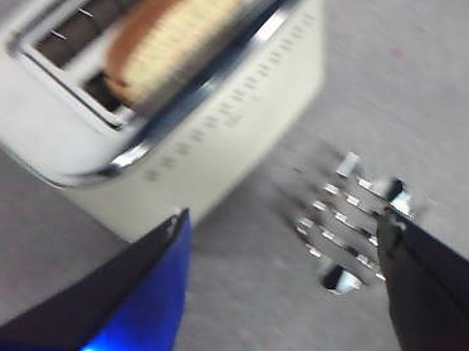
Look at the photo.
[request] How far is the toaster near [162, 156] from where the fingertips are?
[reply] 26.4 cm
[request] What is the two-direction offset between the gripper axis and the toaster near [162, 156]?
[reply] left 8.1 cm and down 8.7 cm
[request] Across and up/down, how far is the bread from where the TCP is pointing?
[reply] left 6.3 cm and up 0.4 cm
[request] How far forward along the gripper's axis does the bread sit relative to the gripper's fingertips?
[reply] 26.2 cm
